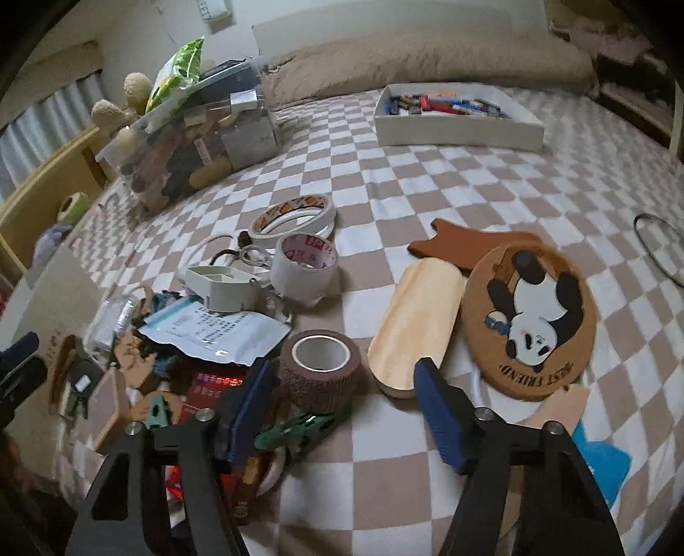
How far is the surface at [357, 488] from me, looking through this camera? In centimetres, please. 11 cm.
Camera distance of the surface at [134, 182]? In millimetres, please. 374 mm.
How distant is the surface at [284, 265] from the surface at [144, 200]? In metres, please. 0.50 m.
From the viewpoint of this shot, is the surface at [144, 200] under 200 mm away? No.
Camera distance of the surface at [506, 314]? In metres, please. 0.13 m.
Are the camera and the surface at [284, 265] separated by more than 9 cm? Yes.
